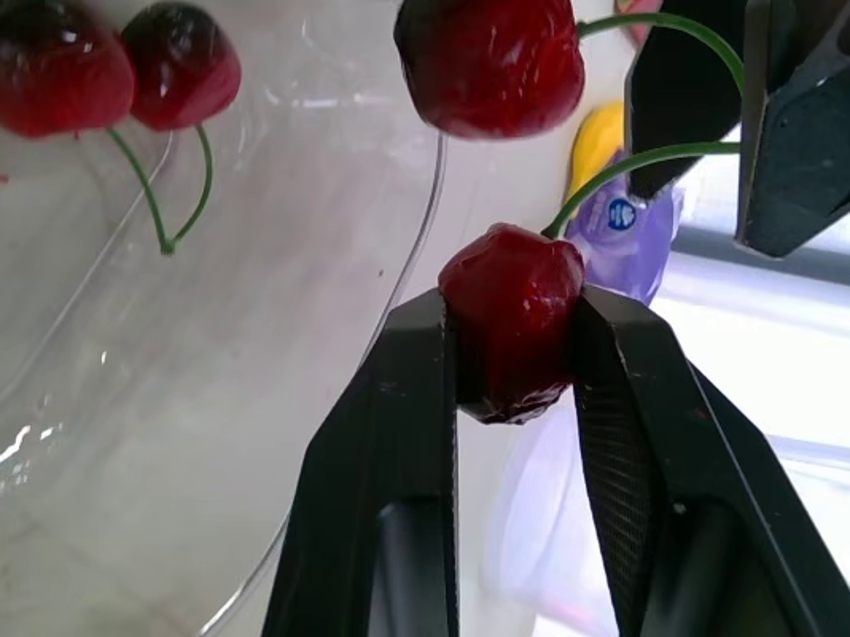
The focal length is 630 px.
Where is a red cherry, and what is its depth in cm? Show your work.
Position in the image: (486, 24)
Endpoints: (404, 60), (575, 26)
Span in pixels = √((575 − 404)² + (60 − 26)²) = 174 px
Real span ≈ 2.7 cm
Distance from the camera = focal length × real span / span in pixels = 630 × 2.7 / 174 = 9.8 cm
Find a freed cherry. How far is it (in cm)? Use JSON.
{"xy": [40, 64], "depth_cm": 12.6}
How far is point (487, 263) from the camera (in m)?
0.09
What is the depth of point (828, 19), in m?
0.07
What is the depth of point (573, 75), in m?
0.10
